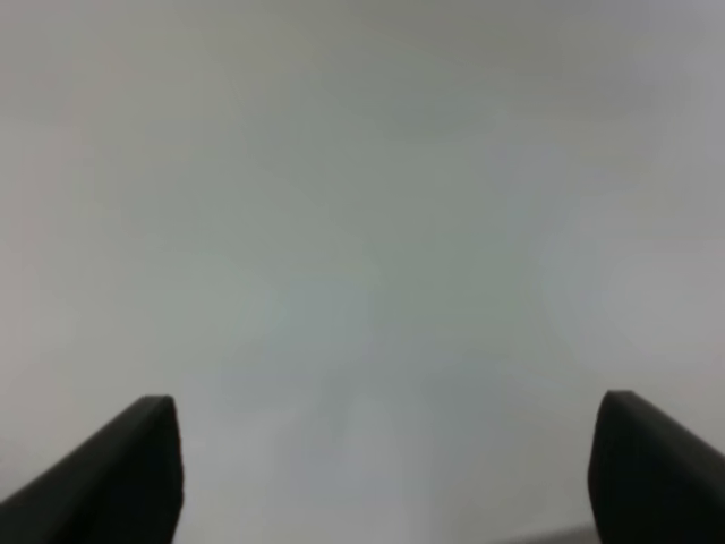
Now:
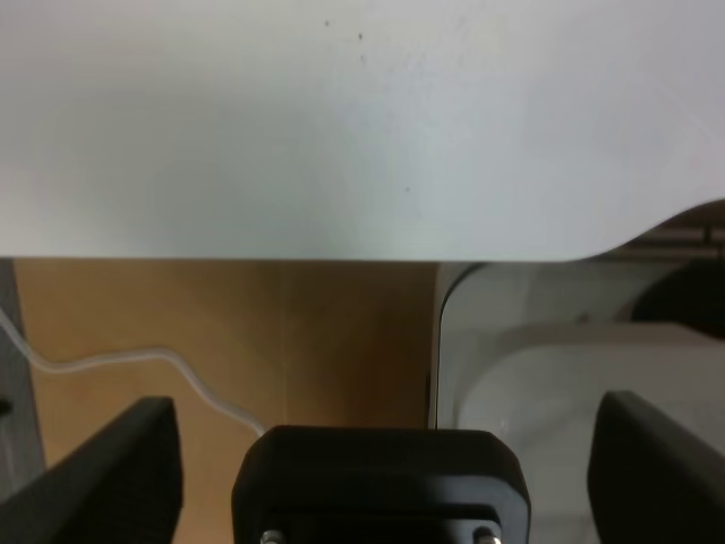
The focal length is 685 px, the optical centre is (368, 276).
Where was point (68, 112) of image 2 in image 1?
out of view
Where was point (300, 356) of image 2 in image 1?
out of view
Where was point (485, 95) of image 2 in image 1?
out of view
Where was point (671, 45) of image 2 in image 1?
out of view
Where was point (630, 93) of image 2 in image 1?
out of view
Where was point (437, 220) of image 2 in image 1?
out of view
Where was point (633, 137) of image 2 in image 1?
out of view
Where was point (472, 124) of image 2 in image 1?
out of view
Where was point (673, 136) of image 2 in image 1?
out of view
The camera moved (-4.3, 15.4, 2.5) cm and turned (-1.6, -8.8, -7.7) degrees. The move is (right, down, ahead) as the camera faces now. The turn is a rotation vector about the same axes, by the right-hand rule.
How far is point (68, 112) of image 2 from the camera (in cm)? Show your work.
Same point in image 1: out of view, so can't triangulate
Depth ≈ 20.3 cm
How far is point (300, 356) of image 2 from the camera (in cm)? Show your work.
Same point in image 1: out of view, so can't triangulate
Depth ≈ 29.6 cm
